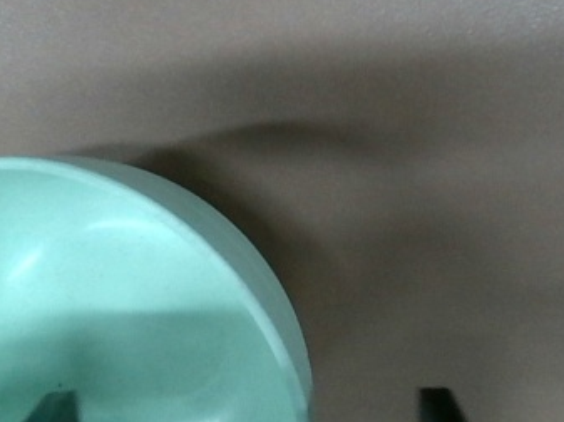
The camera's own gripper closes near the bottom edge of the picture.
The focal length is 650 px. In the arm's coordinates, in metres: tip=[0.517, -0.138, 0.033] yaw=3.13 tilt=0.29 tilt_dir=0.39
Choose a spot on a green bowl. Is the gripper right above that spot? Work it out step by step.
Green bowl: pixel (7, 282)
Where the gripper would land: (279, 355)
Offset right in the image ≈ -0.089 m
Offset up in the image ≈ 0.015 m
Image right, in the arm's axes = (cos(yaw), sin(yaw)) = (cos(3.13), sin(3.13)) = (-1.000, 0.012)
Image up, in the arm's axes = (-sin(yaw), cos(yaw)) = (-0.012, -1.000)
Move = offset right * image right + offset up * image up = -0.089 * (-1.000, 0.012) + 0.015 * (-0.012, -1.000) = (0.089, -0.016) m
Target = tip + move = (0.517, -0.138) + (0.089, -0.016) = (0.606, -0.154) m
Length of the move = sqrt(0.089^2 + (-0.016)^2) = 0.090 m
Lined up (within 0.02 m)? 0.090 >= 0.02, so no
